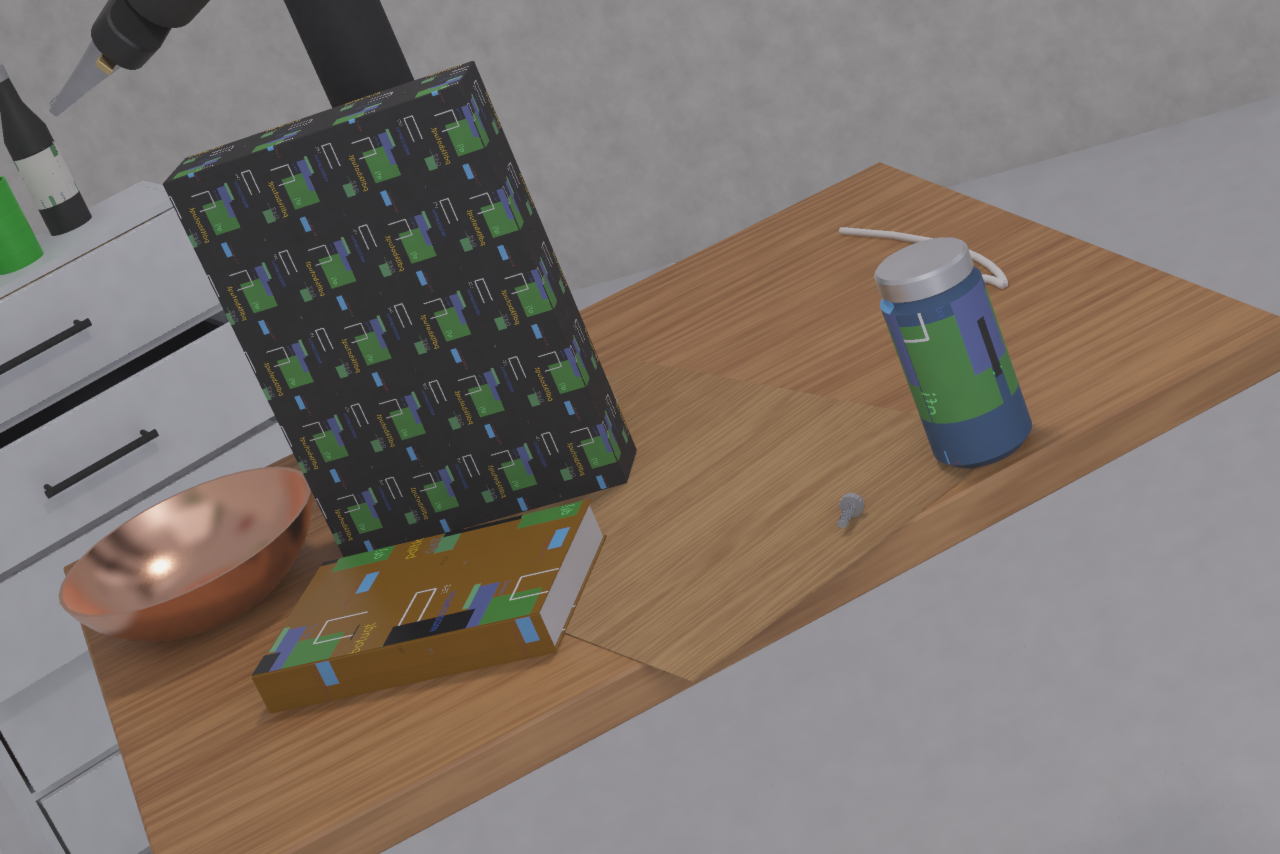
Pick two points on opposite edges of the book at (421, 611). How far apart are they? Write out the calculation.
Real span ≈ 20.3 cm
Endpoints: (268, 648), (591, 571)
Span in the image = √((591 − 268)² + (648 − 571)²) = 332 px
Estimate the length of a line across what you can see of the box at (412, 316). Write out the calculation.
Real span ≈ 21.1 cm
Endpoints: (259, 381), (555, 257)
Span in the image = √((555 − 259)² + (381 − 257)²) = 321 px
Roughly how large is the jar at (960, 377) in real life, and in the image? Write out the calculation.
Real span ≈ 13.3 cm
Endpoints: (915, 243), (989, 463)
Span in the image = √((989 − 915)² + (463 − 243)²) = 232 px
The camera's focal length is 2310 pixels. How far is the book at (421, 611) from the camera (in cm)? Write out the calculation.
Distance = focal length × real span / span in the image = 2310 × 20.3 / 332 = 141.2 cm
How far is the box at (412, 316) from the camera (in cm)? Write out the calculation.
Distance = focal length × real span / span in the image = 2310 × 21.1 / 321 = 151.8 cm
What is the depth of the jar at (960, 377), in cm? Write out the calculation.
Distance = focal length × real span / span in the image = 2310 × 13.3 / 232 = 132.4 cm
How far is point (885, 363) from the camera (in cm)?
151.9
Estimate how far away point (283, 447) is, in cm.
312.8
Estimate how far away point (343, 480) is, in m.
1.53
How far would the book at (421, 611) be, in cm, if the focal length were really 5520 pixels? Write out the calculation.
Distance = focal length × real span / span in the image = 5520 × 20.3 / 332 = 337.5 cm
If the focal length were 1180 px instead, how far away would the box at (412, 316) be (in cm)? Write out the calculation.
Distance = focal length × real span / span in the image = 1180 × 21.1 / 321 = 77.6 cm
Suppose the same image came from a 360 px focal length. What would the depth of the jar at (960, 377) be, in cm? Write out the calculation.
Distance = focal length × real span / span in the image = 360 × 13.3 / 232 = 20.6 cm
